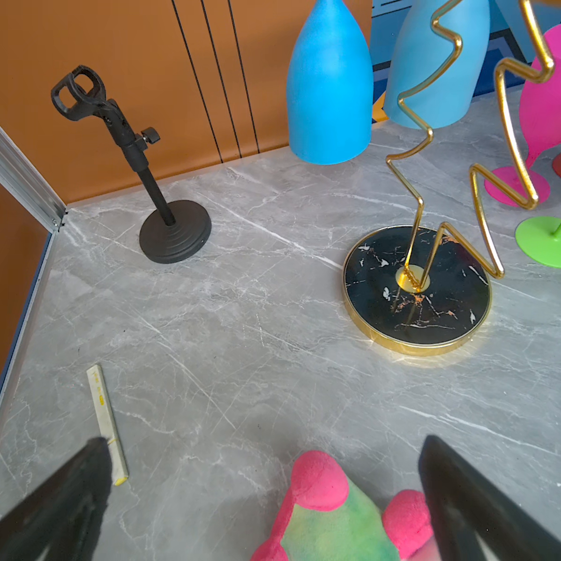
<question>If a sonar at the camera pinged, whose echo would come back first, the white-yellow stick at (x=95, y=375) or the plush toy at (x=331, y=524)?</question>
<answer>the plush toy</answer>
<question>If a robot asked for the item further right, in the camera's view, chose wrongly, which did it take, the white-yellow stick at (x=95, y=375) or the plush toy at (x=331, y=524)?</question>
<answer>the white-yellow stick</answer>
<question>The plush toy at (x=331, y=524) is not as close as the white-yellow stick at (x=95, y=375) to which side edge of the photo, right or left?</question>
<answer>left</answer>
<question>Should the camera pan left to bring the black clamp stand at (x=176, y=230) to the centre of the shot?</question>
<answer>yes</answer>
